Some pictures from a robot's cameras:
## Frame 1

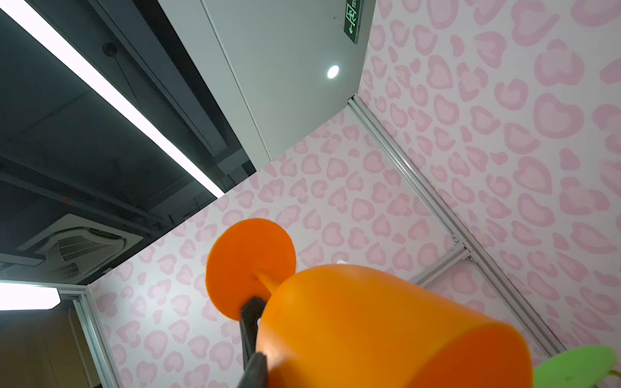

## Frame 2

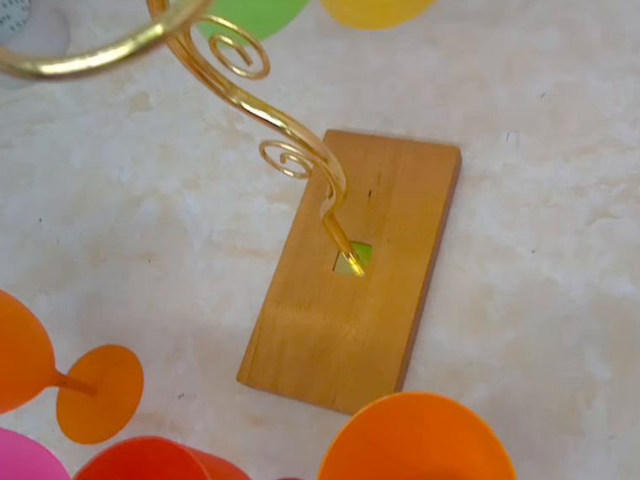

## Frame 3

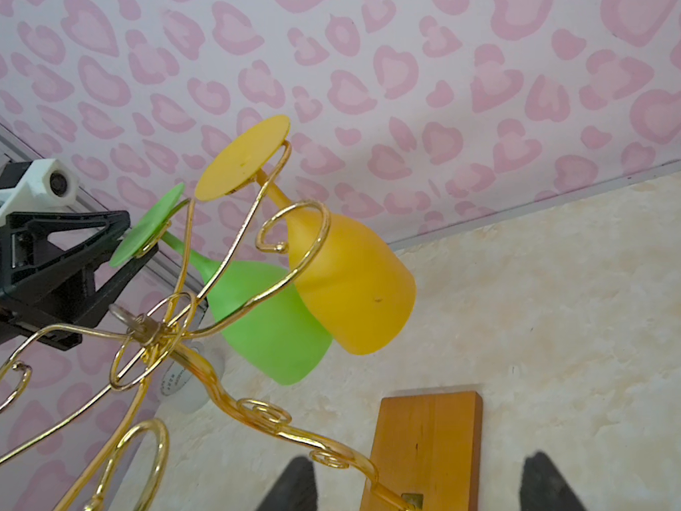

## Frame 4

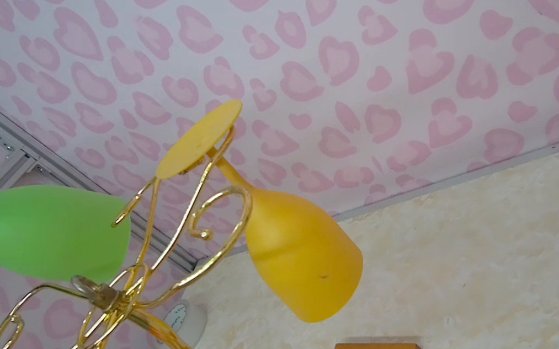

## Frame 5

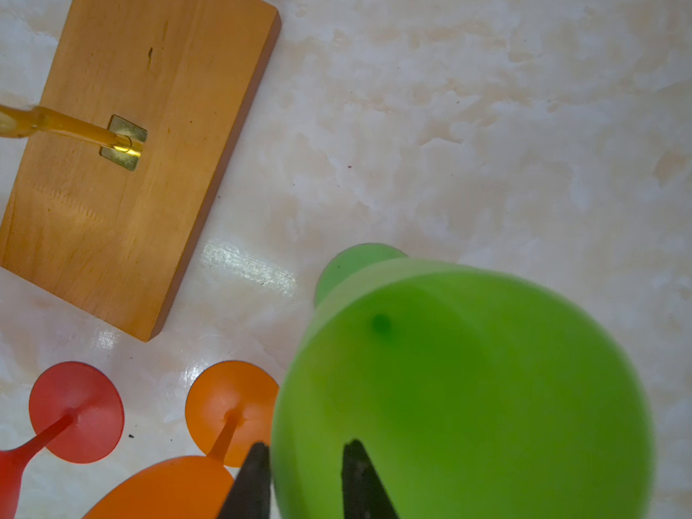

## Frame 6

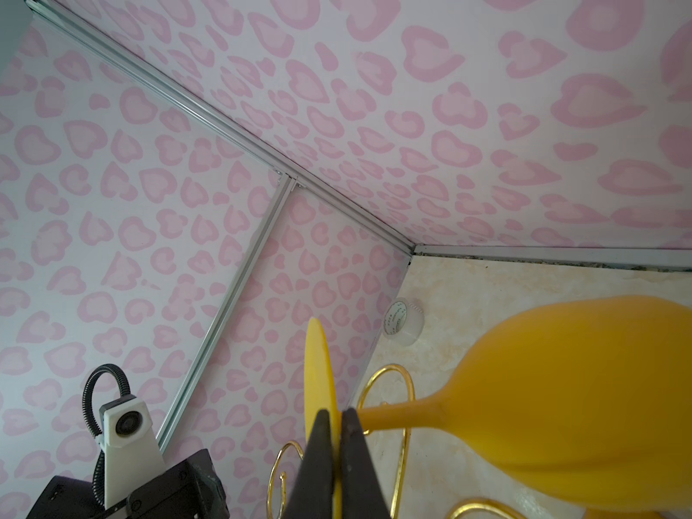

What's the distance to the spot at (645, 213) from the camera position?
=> 35.4cm
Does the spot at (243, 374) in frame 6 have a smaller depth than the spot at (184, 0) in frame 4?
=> no
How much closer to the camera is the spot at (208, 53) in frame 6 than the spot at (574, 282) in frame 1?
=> 10.0cm
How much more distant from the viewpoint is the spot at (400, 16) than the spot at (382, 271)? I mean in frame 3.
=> 13.7cm
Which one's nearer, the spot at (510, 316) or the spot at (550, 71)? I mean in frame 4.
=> the spot at (510, 316)
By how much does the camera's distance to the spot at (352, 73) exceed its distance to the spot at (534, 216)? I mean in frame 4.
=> 11.2cm
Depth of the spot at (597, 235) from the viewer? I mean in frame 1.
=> 48.8cm
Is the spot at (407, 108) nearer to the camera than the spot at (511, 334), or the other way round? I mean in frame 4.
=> the spot at (511, 334)
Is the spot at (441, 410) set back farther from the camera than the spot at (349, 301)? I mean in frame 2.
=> no
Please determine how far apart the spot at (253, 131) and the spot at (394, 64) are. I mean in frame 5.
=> 9.8cm
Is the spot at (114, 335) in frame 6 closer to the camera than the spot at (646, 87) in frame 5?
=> no
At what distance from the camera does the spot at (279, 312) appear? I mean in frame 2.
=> 44.0cm
